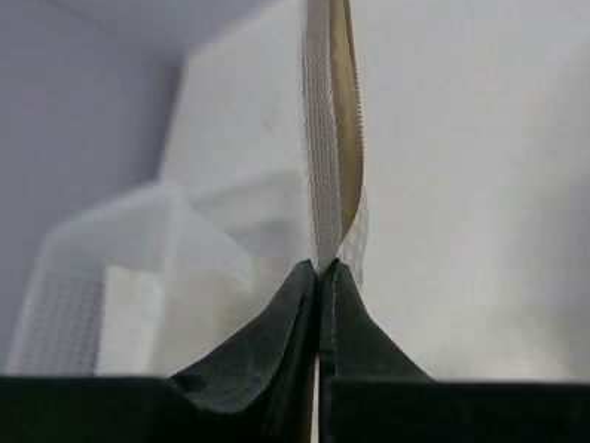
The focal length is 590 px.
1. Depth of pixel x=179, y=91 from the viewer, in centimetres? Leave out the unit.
76.5
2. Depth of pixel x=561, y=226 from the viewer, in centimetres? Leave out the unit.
29.7
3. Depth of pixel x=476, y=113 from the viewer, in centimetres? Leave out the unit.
36.3
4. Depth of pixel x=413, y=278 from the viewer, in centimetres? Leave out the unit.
36.8
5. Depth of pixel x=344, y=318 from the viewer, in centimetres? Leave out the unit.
10.4
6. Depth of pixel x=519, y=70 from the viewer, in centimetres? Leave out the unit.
34.5
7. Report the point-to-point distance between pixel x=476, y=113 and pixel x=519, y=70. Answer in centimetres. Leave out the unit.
3.7
